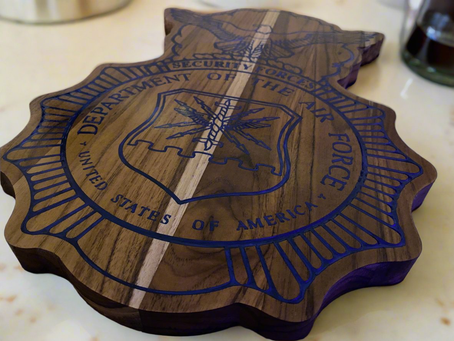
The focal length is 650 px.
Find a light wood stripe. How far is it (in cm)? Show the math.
Position in the image: (190, 183)
Endpoints: (131, 304), (274, 10)
Size in pixels = √((274 − 131)² + (304 − 10)²) = 327 px
Physical size ≈ 27.0 cm
Distance = focal length × physical size / size in pixels = 650 × 27.0 / 327 = 53.7 cm
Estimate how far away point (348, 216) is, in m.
0.53
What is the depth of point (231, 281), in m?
0.49
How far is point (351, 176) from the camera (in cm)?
55.9
